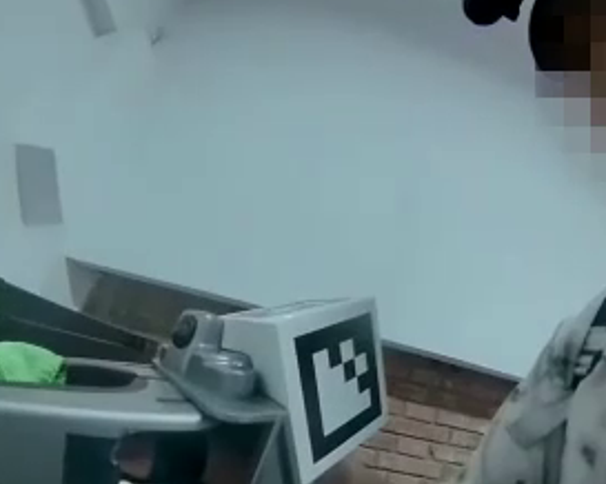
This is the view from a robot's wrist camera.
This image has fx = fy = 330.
Q: Say the depth of the spot at pixel (209, 107). (Unit: centimeters) Number only.
A: 117.8
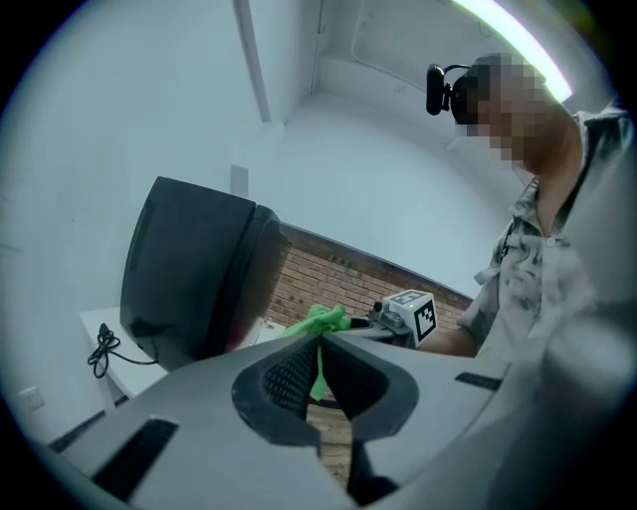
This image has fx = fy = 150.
Q: Say the depth of the spot at pixel (372, 283). (Unit: centimeters) Number only.
A: 124.5
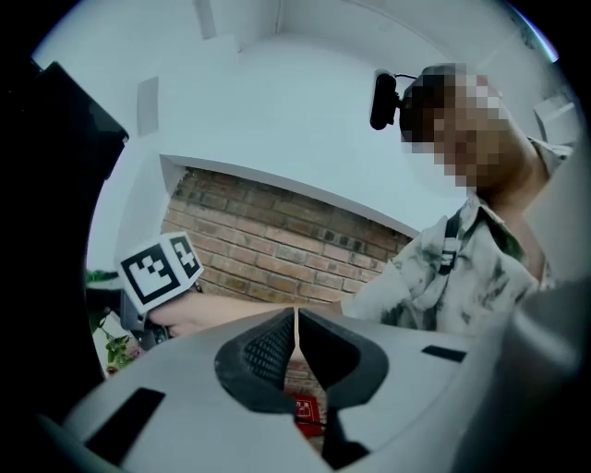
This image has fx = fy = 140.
Q: Say the depth of the spot at pixel (316, 152). (Unit: centimeters) Number only.
A: 44.8
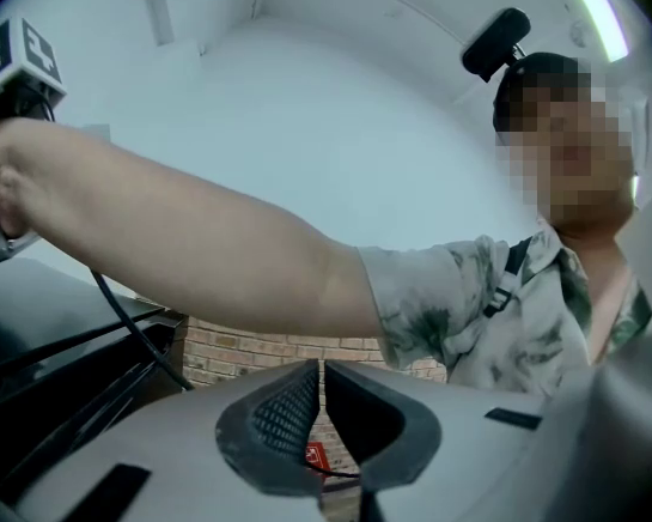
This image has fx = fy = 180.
Q: Say the depth of the spot at pixel (475, 165). (Unit: centimeters) Number only.
A: 111.8
